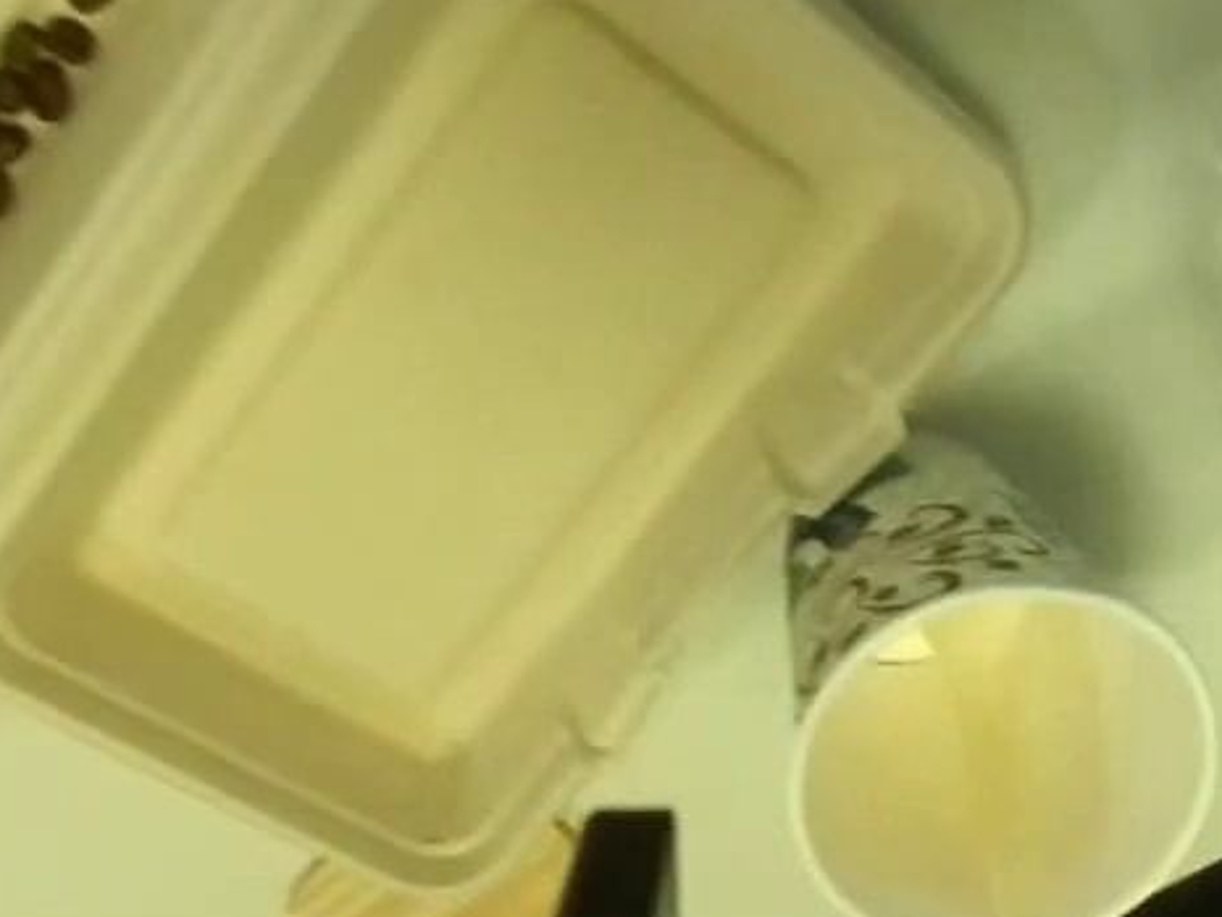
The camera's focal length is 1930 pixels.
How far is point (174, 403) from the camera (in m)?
0.441
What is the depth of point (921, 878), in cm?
41.2
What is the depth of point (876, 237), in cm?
44.4
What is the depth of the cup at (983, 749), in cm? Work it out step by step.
Real size ≈ 11.1 cm
Opposite edges: (788, 565), (1142, 899)
Apparent size = √((1142 - 788)² + (899 - 565)²) = 487 px
Depth = focal length · real size / apparent size = 1930 · 11.1 / 487 = 44.0 cm
